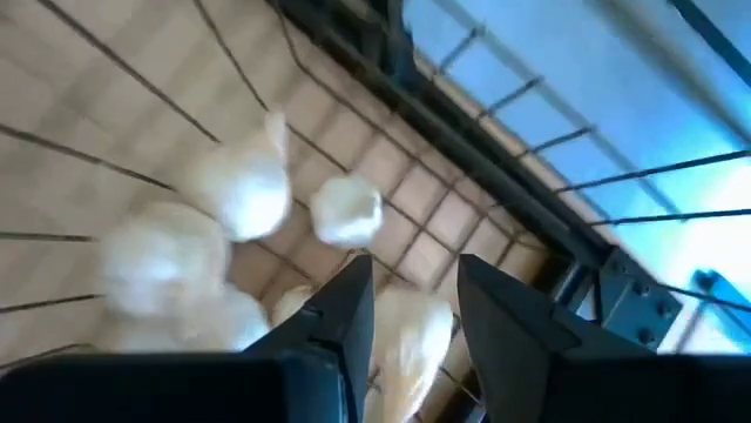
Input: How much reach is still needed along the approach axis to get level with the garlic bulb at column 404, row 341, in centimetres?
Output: ~5.6 centimeters
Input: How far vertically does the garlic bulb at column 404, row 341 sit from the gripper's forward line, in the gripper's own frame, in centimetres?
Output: 6.8 centimeters down
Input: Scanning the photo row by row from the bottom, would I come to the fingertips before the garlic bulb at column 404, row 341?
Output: no
